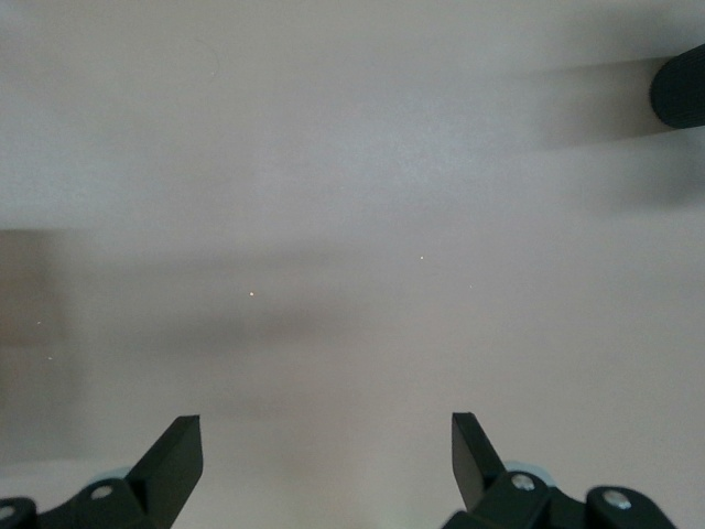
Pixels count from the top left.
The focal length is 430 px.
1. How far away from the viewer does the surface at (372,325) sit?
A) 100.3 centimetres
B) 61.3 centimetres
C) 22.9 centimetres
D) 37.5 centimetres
B
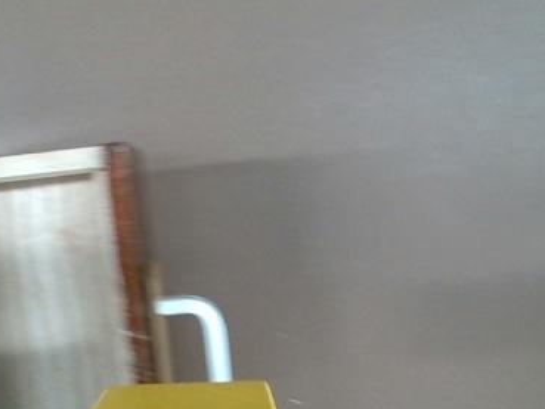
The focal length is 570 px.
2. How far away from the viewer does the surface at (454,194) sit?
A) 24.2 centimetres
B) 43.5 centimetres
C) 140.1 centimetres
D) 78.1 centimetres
B
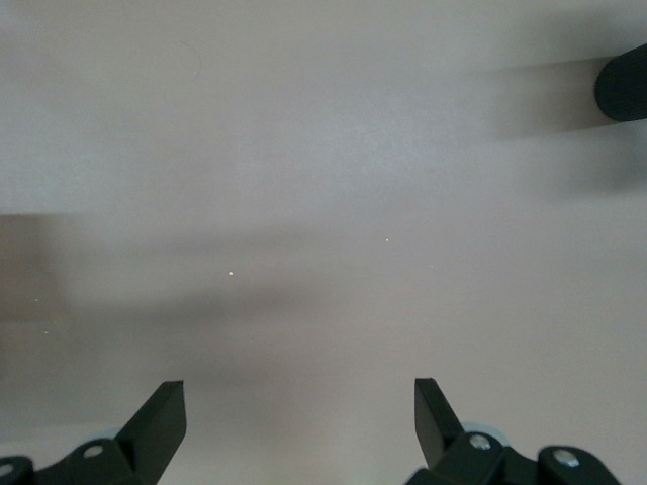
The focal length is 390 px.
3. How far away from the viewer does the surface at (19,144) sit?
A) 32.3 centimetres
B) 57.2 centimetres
B
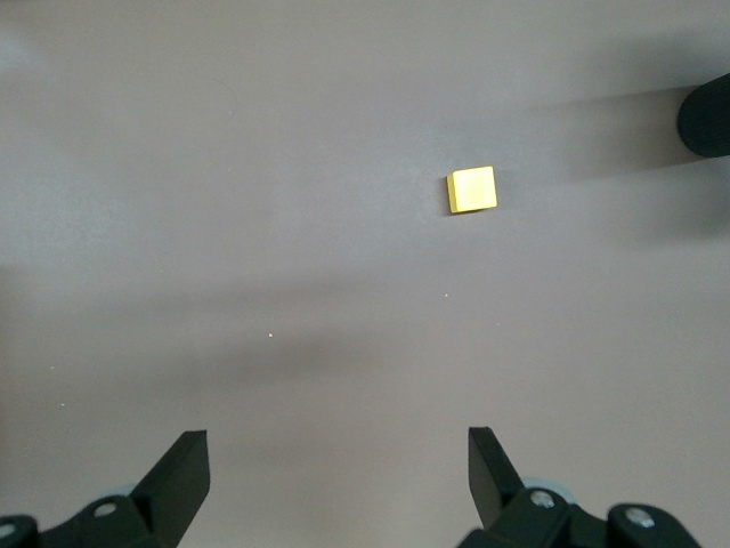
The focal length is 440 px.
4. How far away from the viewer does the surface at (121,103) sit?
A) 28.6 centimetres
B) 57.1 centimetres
B
